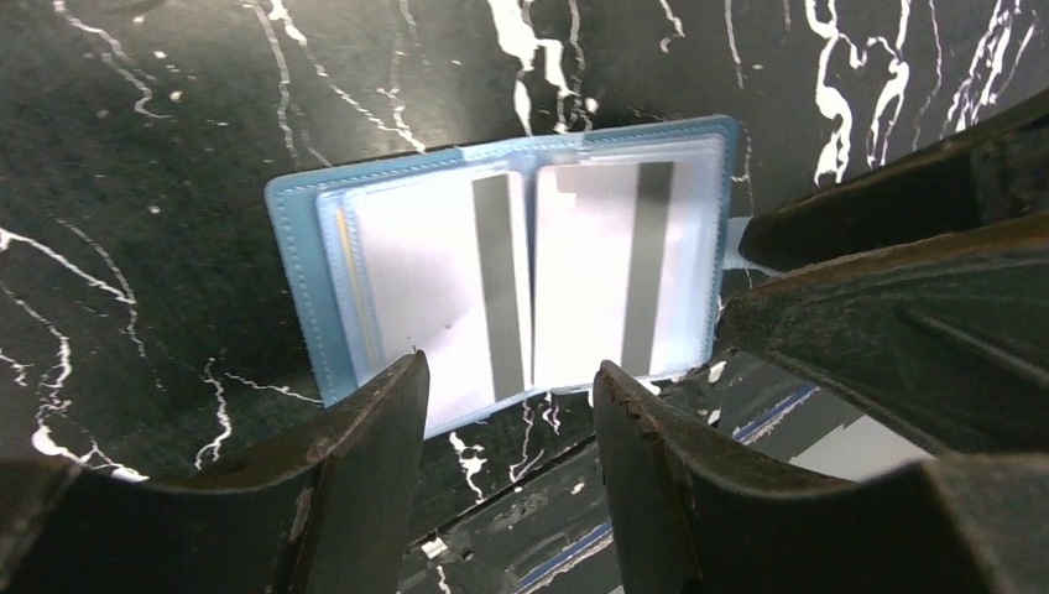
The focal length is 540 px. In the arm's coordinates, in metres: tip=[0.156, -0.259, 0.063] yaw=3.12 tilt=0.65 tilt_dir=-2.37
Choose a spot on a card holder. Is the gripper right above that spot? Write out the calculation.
Card holder: at (413, 272)
Going straight down, the gripper lands at: (455, 314)
Offset right in the picture ≈ -0.012 m
Offset up in the picture ≈ 0.017 m
Picture right, in the arm's axes = (cos(yaw), sin(yaw)) = (cos(3.12), sin(3.12)) = (-1.000, 0.022)
Picture up, in the arm's axes = (-sin(yaw), cos(yaw)) = (-0.022, -1.000)
Move = offset right * picture right + offset up * picture up = -0.012 * (-1.000, 0.022) + 0.017 * (-0.022, -1.000) = (0.012, -0.017) m
New position = tip + move = (0.156, -0.259) + (0.012, -0.017) = (0.168, -0.276) m
Distance to move = sqrt(0.012^2 + (-0.017)^2) = 0.021 m
Lined up (within 0.02 m)? 0.021 >= 0.02, so no
